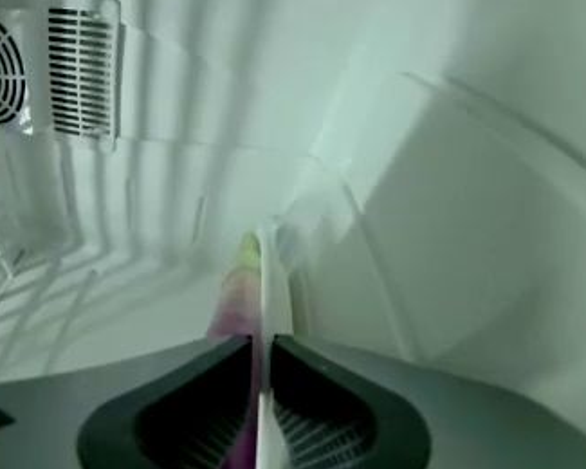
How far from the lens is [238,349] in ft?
0.325

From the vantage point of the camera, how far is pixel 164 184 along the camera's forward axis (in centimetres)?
19.2

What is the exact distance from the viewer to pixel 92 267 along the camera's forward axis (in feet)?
0.730

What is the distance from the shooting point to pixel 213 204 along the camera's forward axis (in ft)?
0.682

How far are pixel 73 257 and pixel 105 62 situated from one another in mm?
191

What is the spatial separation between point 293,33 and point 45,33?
0.155 m

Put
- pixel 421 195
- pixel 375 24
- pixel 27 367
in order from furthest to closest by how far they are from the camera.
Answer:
pixel 27 367 → pixel 375 24 → pixel 421 195

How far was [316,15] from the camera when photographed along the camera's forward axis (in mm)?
121

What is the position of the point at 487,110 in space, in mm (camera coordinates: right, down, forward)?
(61, -36, 71)

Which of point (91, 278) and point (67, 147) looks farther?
point (91, 278)

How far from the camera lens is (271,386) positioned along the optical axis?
10.7cm

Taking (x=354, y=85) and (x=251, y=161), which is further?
(x=251, y=161)

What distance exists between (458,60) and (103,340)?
0.932 ft

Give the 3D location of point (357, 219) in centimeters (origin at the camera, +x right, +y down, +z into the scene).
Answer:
(3.2, -0.7, 13.5)

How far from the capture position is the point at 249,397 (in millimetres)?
108

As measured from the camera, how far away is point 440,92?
8.9 centimetres

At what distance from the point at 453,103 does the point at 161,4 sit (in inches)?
6.01

